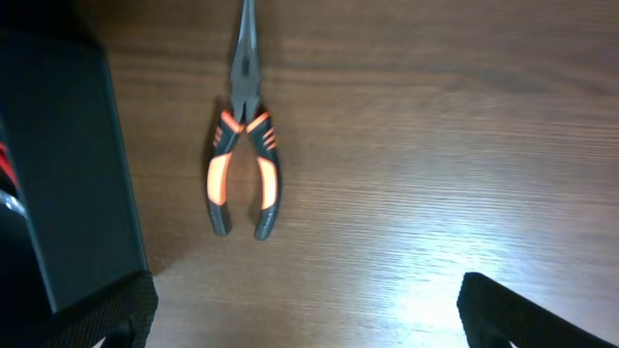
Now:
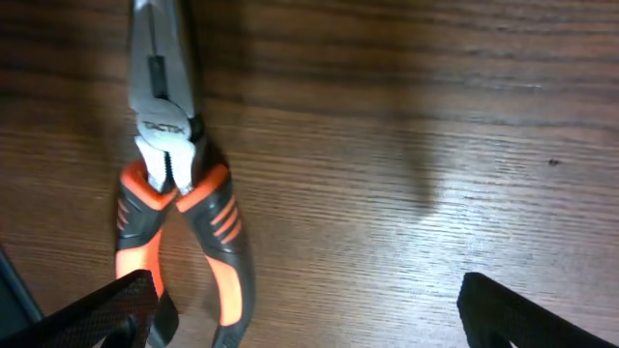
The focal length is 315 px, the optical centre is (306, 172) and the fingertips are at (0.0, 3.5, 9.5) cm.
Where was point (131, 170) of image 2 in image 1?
[226, 110]
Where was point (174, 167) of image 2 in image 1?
[246, 109]
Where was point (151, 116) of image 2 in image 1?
[239, 84]
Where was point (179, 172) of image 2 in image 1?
[248, 112]
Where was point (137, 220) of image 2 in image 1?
[225, 139]
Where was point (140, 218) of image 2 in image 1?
[226, 138]
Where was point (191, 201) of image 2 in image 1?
[254, 125]
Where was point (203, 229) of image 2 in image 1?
[258, 141]
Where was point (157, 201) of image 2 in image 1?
[237, 127]
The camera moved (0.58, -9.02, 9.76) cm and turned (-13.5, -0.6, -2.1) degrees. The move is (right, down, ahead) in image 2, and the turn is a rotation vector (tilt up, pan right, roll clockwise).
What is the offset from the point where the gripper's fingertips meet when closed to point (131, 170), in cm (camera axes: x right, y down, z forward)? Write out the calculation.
Same point in image 1: (226, 110)
Lens distortion: small
Without the rotation = (226, 110) rotated by (13.5, 0.6, 2.1) degrees = (227, 25)
Shift in y = 25 − 170 = -145 px
Pixels from centre = 25 − 172 = -147 px
Depth = (focal length × move down − pixels from centre × move ahead) ÷ shift = (315 × (-9.02) − (-147) × 9.76) ÷ (-145) = (-2841.3 − (-1434.72)) ÷ (-145) = -1406.58 ÷ (-145) = 9.7 cm
Right of the camera = (x − centre x) × depth ÷ focal length = (131 − 306) × 9.7 ÷ 315 = -5.4 cm
Down from the camera = (y − centre y) × depth ÷ focal length = (170 − 172) × 9.7 ÷ 315 = -0.1 cm
Offset = (right, down, depth) − fingertips = (-5.4, -0.1, 9.7) − (0.0, 3.5, 9.5) = (-5.4, -3.6, 0.2) cm
Is that point where the fingertips would close? no
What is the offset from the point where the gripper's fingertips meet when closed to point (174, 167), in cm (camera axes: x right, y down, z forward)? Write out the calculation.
Same point in image 1: (246, 109)
Lens distortion: small
Without the rotation = (246, 109) rotated by (13.5, 0.6, 2.1) degrees = (249, 24)
Shift in y = 24 − 167 = -143 px
Pixels from centre = 24 − 172 = -148 px
Depth = (focal length × move down − pixels from centre × move ahead) ÷ shift = (315 × (-9.02) − (-148) × 9.76) ÷ (-143) = (-2841.3 − (-1444.48)) ÷ (-143) = -1396.82 ÷ (-143) = 9.8 cm
Right of the camera = (x − centre x) × depth ÷ focal length = (174 − 306) × 9.8 ÷ 315 = -4.1 cm
Down from the camera = (y − centre y) × depth ÷ focal length = (167 − 172) × 9.8 ÷ 315 = -0.2 cm
Offset = (right, down, depth) − fingertips = (-4.1, -0.2, 9.8) − (0.0, 3.5, 9.5) = (-4.1, -3.7, 0.3) cm
Is that point where the fingertips would close? no
